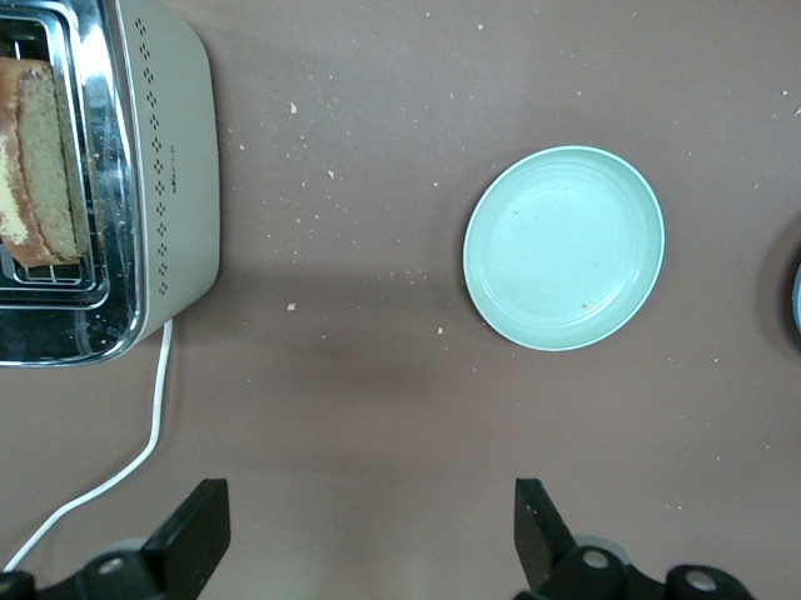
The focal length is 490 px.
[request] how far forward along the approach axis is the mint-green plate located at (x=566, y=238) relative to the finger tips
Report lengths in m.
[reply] 0.327 meters
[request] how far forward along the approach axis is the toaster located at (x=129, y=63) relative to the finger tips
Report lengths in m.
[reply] 0.117 meters
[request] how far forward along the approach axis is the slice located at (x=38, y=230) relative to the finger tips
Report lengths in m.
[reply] 0.082 meters
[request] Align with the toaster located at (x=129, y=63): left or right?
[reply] left
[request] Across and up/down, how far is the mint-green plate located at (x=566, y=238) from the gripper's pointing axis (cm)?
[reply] 17.0 centimeters right and 10.1 centimeters up
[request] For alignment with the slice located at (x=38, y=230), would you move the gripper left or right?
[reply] left
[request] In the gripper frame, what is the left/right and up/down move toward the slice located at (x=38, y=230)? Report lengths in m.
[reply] 0.171 meters left and 0.093 meters up
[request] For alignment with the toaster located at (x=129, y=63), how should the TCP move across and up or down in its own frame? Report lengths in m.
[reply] 0.141 meters left and 0.186 meters up
